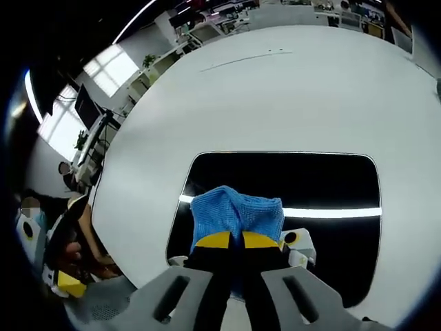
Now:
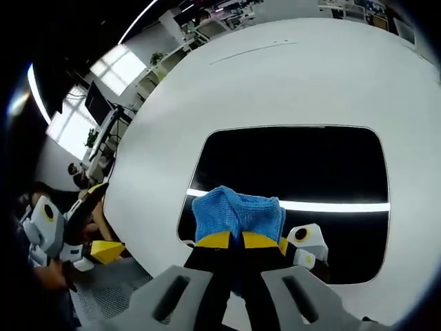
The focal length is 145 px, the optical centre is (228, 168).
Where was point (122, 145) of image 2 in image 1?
[110, 153]
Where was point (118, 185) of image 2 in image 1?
[106, 194]
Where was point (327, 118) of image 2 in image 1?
[323, 141]
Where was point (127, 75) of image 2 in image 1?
[120, 76]
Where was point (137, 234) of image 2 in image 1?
[127, 250]
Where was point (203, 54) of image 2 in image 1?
[195, 60]
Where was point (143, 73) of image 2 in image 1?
[135, 75]
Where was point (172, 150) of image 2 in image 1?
[160, 166]
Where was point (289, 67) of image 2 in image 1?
[284, 80]
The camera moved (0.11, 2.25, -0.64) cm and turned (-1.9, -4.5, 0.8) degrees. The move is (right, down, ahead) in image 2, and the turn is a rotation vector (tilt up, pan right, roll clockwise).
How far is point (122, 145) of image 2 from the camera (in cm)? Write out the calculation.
Same point in image 1: (110, 153)
Lens distortion: too large to triangulate
Depth ≈ 47.7 cm
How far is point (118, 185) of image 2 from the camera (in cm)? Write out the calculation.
Same point in image 1: (106, 194)
Lens distortion: too large to triangulate
Depth ≈ 33.0 cm
